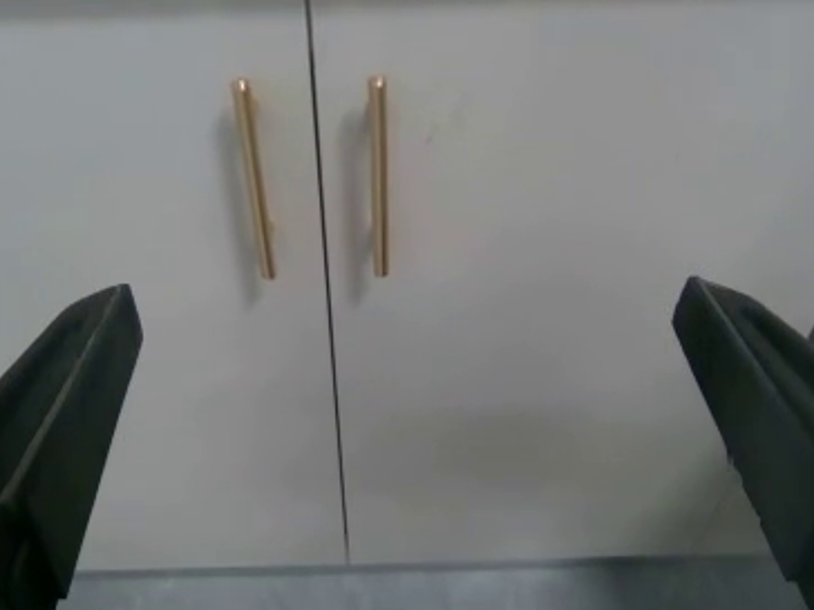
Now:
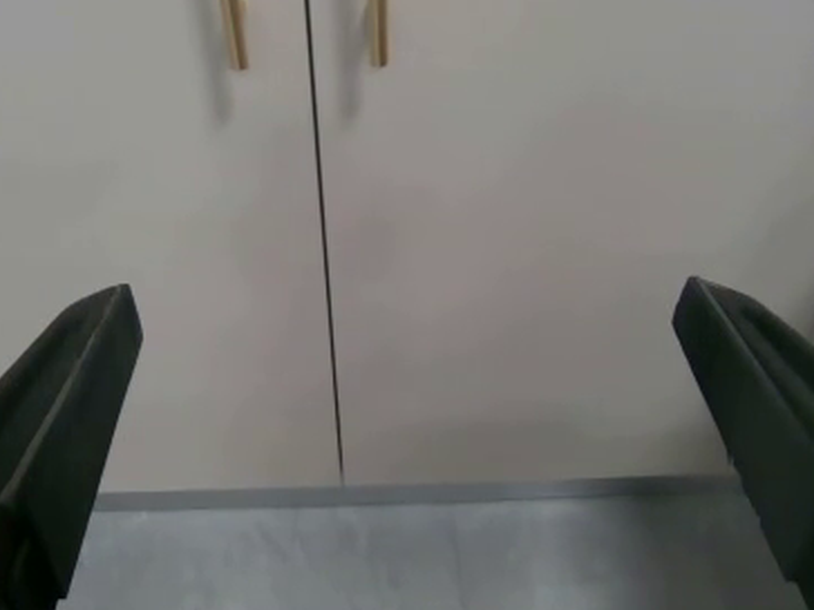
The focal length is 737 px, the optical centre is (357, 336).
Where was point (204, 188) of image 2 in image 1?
[235, 348]
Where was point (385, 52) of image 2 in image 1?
[387, 262]
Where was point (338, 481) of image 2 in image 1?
[343, 559]
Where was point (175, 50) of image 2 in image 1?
[215, 255]
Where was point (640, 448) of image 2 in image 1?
[610, 533]
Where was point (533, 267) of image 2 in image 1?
[512, 401]
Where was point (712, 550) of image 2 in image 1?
out of view
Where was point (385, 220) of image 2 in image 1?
[386, 369]
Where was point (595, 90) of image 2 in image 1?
[560, 279]
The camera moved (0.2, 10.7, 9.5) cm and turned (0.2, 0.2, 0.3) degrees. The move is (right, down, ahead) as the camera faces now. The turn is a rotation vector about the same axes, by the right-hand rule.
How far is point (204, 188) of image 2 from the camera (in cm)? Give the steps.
Same point in image 1: (235, 348)
Lens distortion: small
Corrected for the turn = (235, 348) rotated by (-0.2, -0.2, -0.3) degrees = (232, 351)
Disparity in y = 351 − 188 = 163 px
Pixels from centre = 351 − 336 = 15 px
Depth = (focal length × move down − pixels from centre × move ahead) / disparity = (737 × 10.7 − 15 × 9.5) / 163 = (7885.9 − 142.5) / 163 = 7743.4 / 163 = 47.5 cm
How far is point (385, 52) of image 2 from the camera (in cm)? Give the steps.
Same point in image 1: (387, 262)
Lens distortion: small
Corrected for the turn = (387, 262) rotated by (-0.2, -0.2, -0.3) degrees = (384, 264)
Disparity in y = 264 − 52 = 212 px
Pixels from centre = 264 − 336 = -72 px
Depth = (focal length × move down − pixels from centre × move ahead) / disparity = (737 × 10.7 − (-72) × 9.5) / 212 = (7885.9 − (-684)) / 212 = 8569.9 / 212 = 40.4 cm
